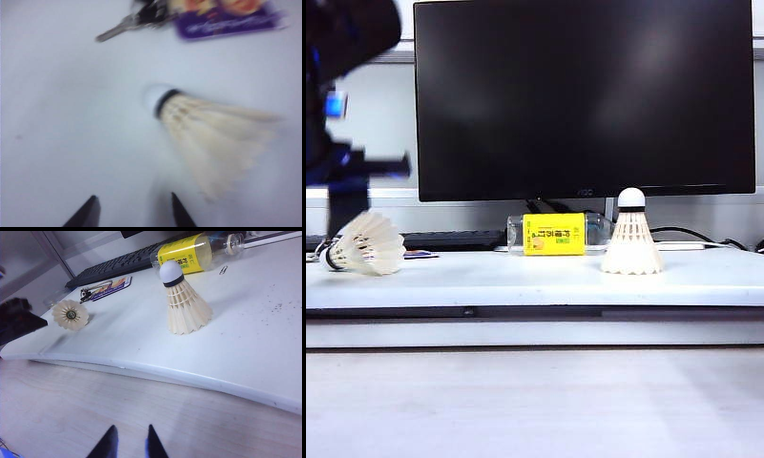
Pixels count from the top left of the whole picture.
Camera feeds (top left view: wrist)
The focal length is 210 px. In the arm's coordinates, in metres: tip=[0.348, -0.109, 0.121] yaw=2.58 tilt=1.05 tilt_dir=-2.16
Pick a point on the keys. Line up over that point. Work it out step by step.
Keys: pixel (128, 21)
Where the gripper would land: (135, 213)
Error right in the image ≈ -0.018 m
Error up in the image ≈ 0.168 m
Image right, in the arm's axes = (cos(yaw), sin(yaw)) = (cos(2.58), sin(2.58)) = (-0.846, 0.533)
Image up, in the arm's axes = (-sin(yaw), cos(yaw)) = (-0.533, -0.846)
Move = error right * image right + error up * image up = -0.018 * (-0.846, 0.533) + 0.168 * (-0.533, -0.846) = (-0.074, -0.152) m
Goal = tip + move = (0.348, -0.109) + (-0.074, -0.152) = (0.274, -0.261) m
Length of the move = sqrt((-0.074)^2 + (-0.152)^2) = 0.169 m
Already lined up (within 0.02 m)? 0.169 >= 0.02, so no
